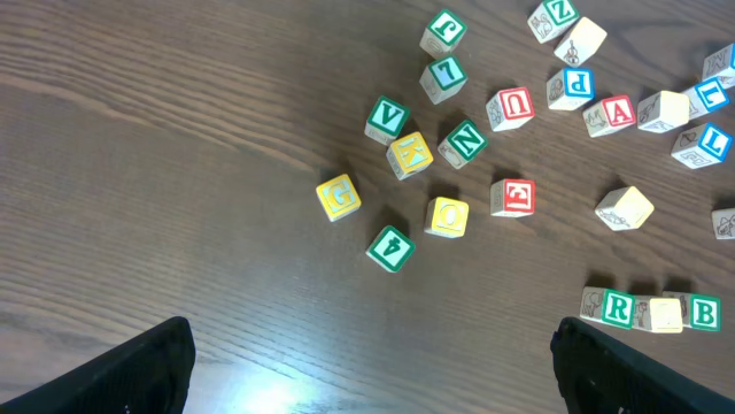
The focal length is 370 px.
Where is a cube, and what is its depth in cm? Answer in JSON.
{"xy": [624, 211], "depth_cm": 34.3}
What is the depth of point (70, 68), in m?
0.343
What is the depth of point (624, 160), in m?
0.384
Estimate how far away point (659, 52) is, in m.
0.408
